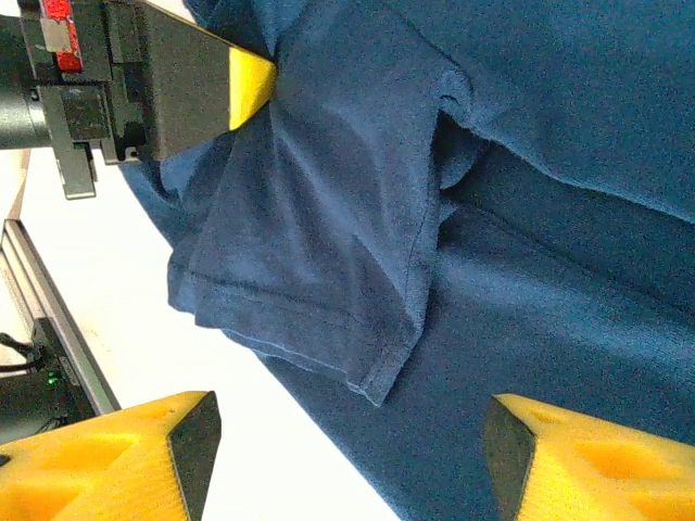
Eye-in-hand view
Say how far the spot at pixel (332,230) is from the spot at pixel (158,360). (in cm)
about 18.5 centimeters
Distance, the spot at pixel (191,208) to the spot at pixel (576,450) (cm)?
about 21.8 centimeters
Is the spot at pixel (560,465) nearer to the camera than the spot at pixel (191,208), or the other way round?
the spot at pixel (560,465)
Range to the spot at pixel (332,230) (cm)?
about 17.7 centimeters
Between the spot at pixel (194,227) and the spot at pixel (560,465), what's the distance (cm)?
about 21.6 centimeters
